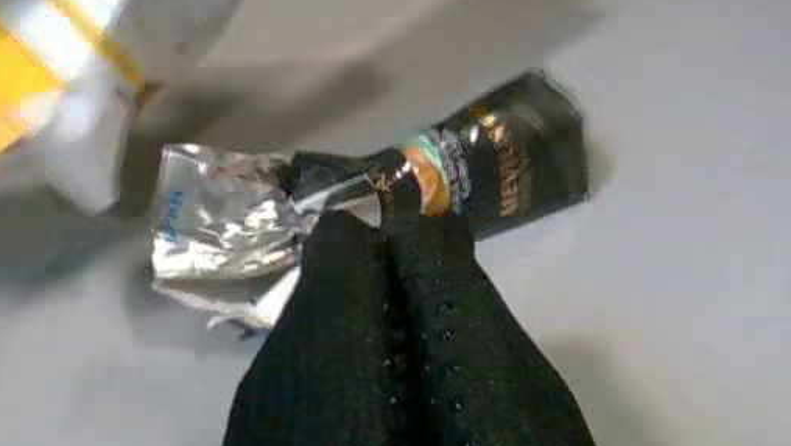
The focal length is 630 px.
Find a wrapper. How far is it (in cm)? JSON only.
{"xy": [502, 164], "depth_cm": 17.6}
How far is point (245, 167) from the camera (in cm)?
16.8
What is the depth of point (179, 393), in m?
0.167
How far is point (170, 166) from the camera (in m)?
0.164
